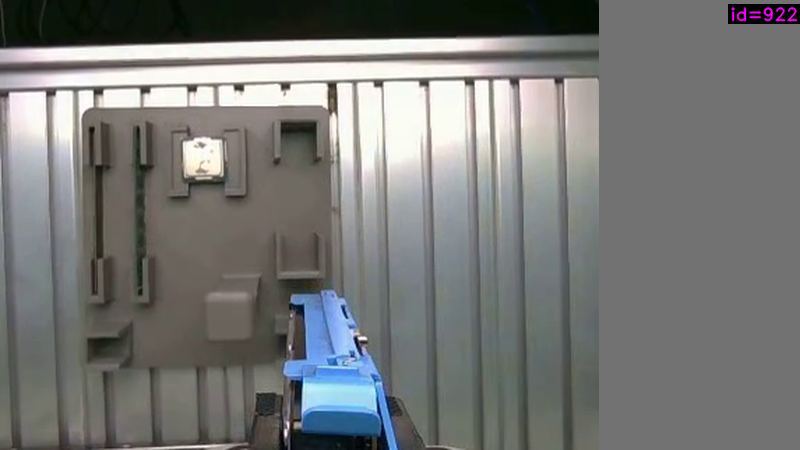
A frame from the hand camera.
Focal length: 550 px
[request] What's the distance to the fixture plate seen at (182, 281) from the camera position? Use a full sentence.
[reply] Relative to the camera, the fixture plate seen at (182, 281) sits at a depth of 18.1 inches.
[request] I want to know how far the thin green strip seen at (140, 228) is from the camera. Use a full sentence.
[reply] Relative to the camera, the thin green strip seen at (140, 228) sits at a depth of 17.9 inches.
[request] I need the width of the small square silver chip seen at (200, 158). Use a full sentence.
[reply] The true width of the small square silver chip seen at (200, 158) is 1.3 inches.
